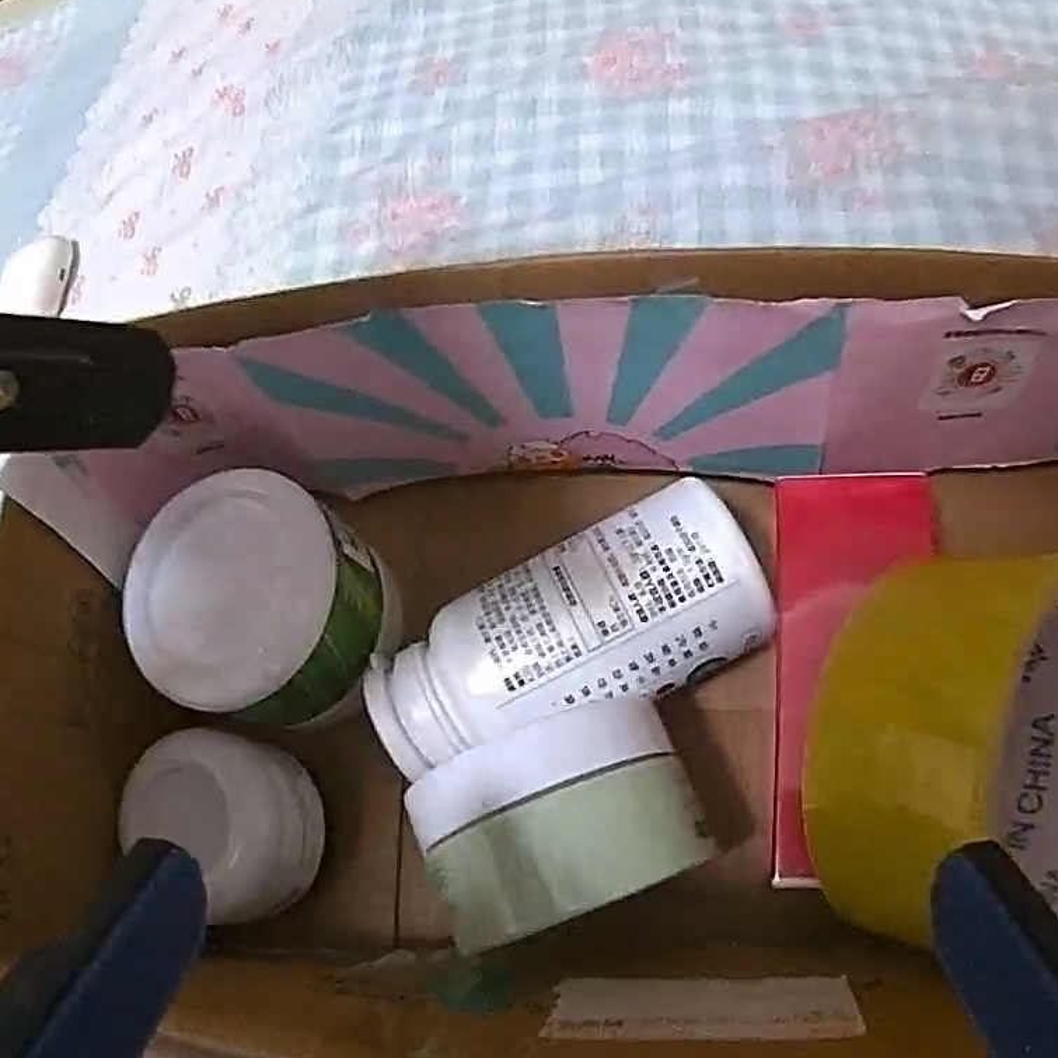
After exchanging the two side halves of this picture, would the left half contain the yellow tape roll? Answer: yes
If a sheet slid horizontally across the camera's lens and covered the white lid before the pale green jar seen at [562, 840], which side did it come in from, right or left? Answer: left
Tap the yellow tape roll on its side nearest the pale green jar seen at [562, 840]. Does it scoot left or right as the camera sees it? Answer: right
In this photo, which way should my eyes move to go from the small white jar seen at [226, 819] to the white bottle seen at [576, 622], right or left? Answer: right
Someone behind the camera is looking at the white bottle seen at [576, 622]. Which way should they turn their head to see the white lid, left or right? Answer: left
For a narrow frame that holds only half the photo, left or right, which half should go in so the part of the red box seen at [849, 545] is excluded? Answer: left
